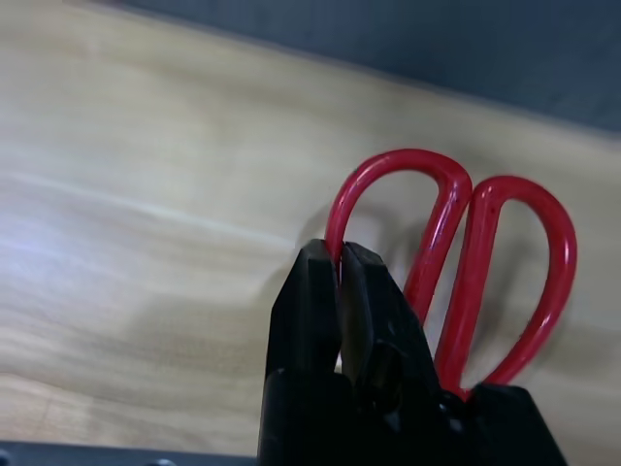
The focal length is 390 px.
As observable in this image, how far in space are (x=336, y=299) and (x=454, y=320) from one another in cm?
4.8

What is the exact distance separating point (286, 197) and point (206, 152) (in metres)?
0.04

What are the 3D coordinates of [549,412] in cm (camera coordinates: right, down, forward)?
(9.7, 7.0, 15.1)

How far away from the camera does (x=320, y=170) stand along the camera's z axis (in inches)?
7.15

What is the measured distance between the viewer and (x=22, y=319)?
15.9 cm

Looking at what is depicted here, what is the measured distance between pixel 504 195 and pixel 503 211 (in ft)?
0.21

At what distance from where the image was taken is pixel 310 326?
3.18 inches

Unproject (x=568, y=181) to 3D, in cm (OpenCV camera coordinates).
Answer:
(12.5, -2.7, 18.2)

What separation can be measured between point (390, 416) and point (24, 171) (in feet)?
0.65

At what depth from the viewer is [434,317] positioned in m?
0.15

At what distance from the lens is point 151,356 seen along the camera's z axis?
0.508ft

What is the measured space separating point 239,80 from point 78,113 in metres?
0.08

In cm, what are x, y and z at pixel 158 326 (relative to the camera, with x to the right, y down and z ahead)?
(-6.1, 3.7, 15.9)

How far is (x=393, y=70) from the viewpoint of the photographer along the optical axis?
18.5 cm

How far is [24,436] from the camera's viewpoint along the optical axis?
0.15 metres

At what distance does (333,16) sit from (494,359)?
15.9 centimetres

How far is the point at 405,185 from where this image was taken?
0.573 feet

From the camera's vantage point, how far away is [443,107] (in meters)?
0.19
